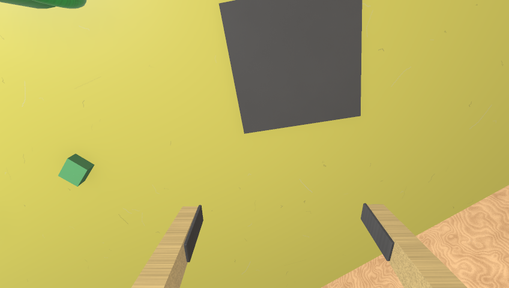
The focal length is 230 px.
* **the tile located at (294, 60) separation from fingertips:** 5.0 inches.
* **pixel (490, 182) lateral displacement relative to the gripper:** 8.8 inches to the right.
* **the block located at (75, 170) from gripper fingertips:** 8.4 inches.
* **distance camera to pixel (490, 182):** 9.1 inches.
* **pixel (310, 167) left or right of hand:** Right.
* **measured fingertip distance to pixel (34, 200):** 11.2 inches.
